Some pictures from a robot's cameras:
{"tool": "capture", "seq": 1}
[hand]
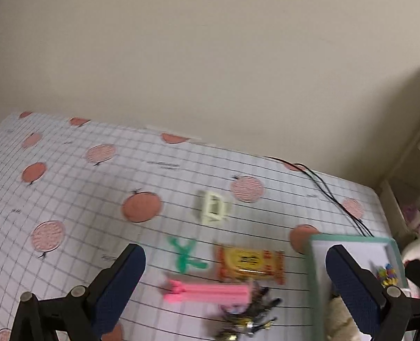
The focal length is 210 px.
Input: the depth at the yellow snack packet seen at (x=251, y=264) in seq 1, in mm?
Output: 266
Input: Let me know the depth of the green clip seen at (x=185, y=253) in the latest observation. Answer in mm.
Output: 292
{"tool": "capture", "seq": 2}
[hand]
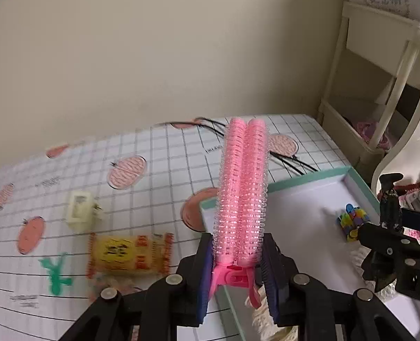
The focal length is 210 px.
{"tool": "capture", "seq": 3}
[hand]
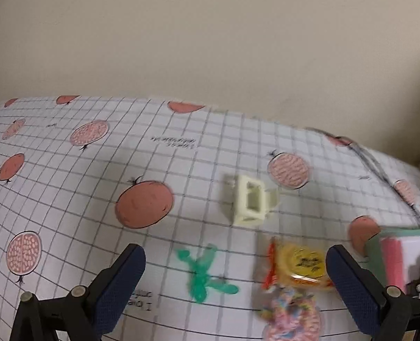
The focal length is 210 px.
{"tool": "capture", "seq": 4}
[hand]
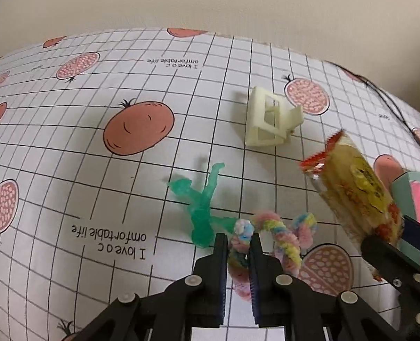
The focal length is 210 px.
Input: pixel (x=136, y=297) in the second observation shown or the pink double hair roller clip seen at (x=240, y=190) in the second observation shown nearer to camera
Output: pixel (x=136, y=297) in the second observation shown
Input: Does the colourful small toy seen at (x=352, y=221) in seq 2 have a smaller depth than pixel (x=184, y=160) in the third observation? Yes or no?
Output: yes
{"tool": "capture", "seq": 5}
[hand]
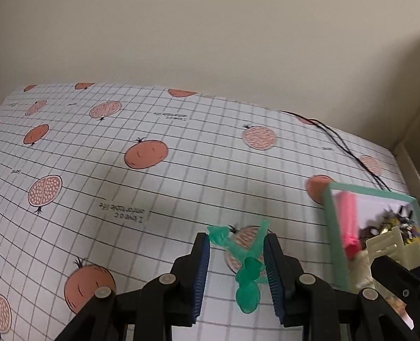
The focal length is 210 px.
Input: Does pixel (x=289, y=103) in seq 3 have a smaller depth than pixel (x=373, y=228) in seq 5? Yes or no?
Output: no
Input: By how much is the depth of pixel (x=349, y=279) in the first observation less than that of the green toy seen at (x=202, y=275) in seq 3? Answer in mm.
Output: 120
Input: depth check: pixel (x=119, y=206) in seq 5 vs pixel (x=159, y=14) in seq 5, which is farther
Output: pixel (x=159, y=14) in seq 5
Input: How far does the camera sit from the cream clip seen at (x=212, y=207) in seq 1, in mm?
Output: 334
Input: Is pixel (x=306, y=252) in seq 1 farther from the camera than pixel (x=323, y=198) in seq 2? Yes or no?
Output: yes
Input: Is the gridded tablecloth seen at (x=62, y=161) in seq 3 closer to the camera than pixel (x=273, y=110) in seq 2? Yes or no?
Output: yes
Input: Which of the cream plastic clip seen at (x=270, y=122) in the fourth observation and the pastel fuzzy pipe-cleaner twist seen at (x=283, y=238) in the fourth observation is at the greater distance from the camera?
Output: cream plastic clip
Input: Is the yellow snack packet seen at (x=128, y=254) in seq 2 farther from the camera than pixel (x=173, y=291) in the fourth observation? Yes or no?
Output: yes
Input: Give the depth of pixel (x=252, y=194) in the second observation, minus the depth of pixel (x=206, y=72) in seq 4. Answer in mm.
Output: -117
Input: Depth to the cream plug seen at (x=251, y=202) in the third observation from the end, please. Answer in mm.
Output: 220
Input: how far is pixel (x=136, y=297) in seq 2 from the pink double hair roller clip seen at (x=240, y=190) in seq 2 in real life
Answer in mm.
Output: 79
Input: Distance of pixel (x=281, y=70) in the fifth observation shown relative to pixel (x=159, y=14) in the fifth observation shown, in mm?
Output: 321
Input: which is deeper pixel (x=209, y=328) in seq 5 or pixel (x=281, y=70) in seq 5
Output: pixel (x=281, y=70) in seq 5
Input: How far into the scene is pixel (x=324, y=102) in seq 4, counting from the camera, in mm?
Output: 230
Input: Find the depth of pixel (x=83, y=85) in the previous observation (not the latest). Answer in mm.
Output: 218
